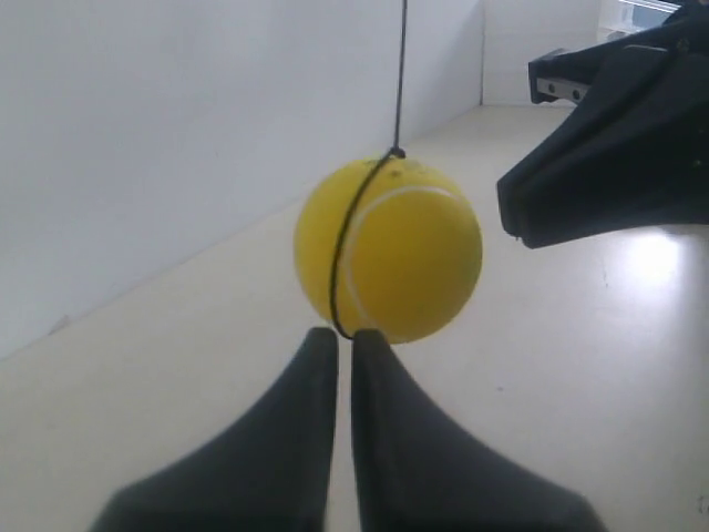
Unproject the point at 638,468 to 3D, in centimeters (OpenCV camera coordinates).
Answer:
(15.2, 12.1, 29.3)

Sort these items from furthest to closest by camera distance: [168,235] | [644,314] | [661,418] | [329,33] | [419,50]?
[419,50] > [329,33] > [168,235] > [644,314] > [661,418]

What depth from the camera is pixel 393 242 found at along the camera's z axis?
0.133m

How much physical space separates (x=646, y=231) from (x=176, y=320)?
1.504 ft

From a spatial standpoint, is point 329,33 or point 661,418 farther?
point 329,33

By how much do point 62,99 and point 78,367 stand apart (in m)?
0.208

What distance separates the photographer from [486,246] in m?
0.545

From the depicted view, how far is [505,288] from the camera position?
1.542ft

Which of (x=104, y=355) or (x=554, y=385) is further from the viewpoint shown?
(x=104, y=355)

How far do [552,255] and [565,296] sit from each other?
74mm

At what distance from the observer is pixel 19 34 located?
0.396m

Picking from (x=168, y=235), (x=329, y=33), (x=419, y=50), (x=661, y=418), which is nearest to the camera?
(x=661, y=418)

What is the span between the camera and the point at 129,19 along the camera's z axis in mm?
465

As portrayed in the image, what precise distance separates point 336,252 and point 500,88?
112.2cm

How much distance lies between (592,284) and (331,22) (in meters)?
0.449

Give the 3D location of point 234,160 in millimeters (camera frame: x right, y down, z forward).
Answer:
(-129, -89, 597)

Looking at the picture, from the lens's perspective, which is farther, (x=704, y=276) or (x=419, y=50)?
(x=419, y=50)

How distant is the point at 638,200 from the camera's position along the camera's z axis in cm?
16.0

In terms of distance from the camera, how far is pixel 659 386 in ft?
1.141

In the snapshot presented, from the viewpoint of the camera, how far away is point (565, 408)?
1.105 ft

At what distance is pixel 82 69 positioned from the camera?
44.0 cm

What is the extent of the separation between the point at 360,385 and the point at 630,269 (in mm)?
458

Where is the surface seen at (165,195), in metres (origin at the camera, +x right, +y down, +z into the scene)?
(-0.181, -0.044, 0.531)
